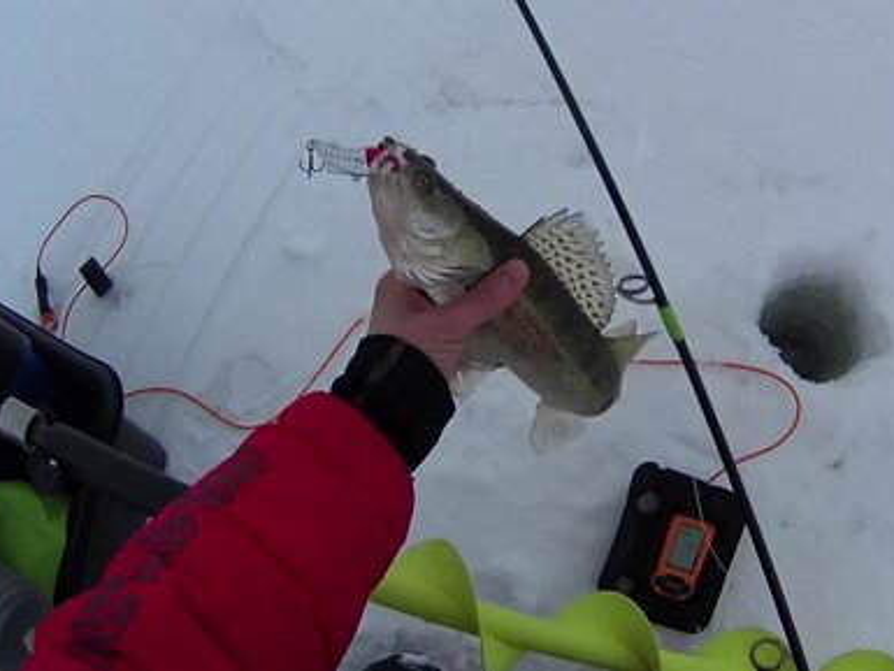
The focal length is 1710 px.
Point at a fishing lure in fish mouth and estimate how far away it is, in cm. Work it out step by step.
Location: (361, 156)
Edge pixels: (309, 152), (430, 159)
Span in the image = √((430 − 309)² + (159 − 152)²) = 121 px
Actual span ≈ 8.7 cm
Distance = focal length × actual span / span in the image = 1710 × 8.7 / 121 = 123.0 cm
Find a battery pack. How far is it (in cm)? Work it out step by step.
Location: (674, 546)
Edge pixels: (667, 625), (679, 472)
Span in the image = √((679 − 667)² + (625 − 472)²) = 153 px
Actual span ≈ 14.7 cm
Distance = focal length × actual span / span in the image = 1710 × 14.7 / 153 = 164.3 cm
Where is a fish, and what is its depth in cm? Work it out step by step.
Location: (549, 300)
Edge pixels: (368, 147), (618, 398)
Span in the image = √((618 − 368)² + (398 − 147)²) = 354 px
Actual span ≈ 28.1 cm
Distance = focal length × actual span / span in the image = 1710 × 28.1 / 354 = 135.7 cm
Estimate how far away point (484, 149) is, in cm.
190.1
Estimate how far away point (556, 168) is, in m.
1.88
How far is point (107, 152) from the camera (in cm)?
196.9
